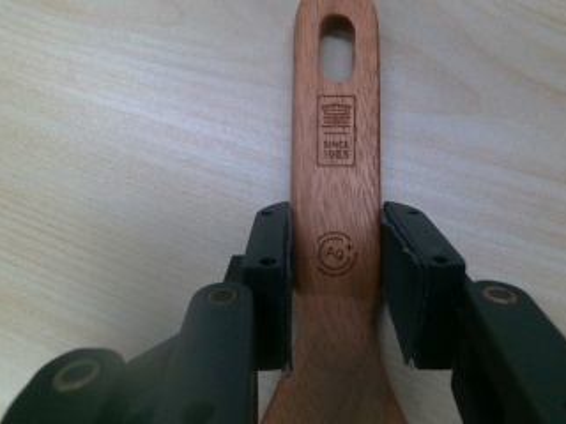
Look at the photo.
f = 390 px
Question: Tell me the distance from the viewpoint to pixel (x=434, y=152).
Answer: Around 0.112 m.

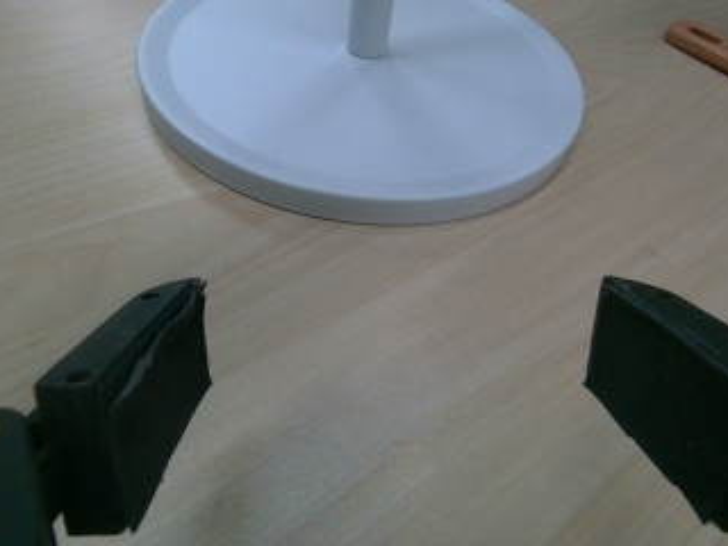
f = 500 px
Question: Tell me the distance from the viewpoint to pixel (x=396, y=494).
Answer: Around 0.128 m.

